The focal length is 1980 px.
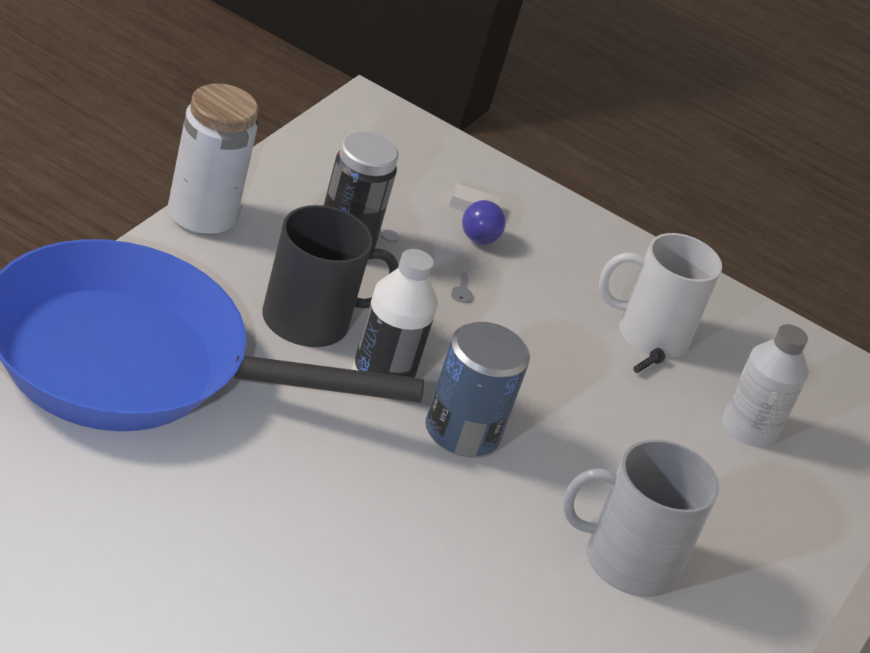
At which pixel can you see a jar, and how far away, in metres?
(363, 178), 1.969 metres

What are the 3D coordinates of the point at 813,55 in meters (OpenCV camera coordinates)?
(0.747, -0.535, 3.917)

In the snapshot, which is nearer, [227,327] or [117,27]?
[227,327]

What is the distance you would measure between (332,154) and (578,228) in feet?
0.923

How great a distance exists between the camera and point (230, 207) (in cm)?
199.2

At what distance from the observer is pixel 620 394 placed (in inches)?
77.70

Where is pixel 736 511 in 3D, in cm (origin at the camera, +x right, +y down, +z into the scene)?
(28.6, 17.5, 188.2)

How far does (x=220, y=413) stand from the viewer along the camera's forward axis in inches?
71.38

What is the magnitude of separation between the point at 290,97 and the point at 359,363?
1547 mm

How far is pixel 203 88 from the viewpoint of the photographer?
1.949m

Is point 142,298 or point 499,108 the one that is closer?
point 142,298

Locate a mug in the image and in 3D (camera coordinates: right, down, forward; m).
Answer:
(665, 292), at (0.231, -0.034, 1.986)

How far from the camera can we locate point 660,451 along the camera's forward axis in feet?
5.802

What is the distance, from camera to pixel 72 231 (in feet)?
9.660

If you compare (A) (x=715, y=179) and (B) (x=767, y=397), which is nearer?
(B) (x=767, y=397)

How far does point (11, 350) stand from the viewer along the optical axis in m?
1.803

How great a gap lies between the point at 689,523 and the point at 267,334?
461 millimetres

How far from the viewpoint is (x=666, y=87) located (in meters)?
3.685

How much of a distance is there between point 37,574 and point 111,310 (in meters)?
0.342
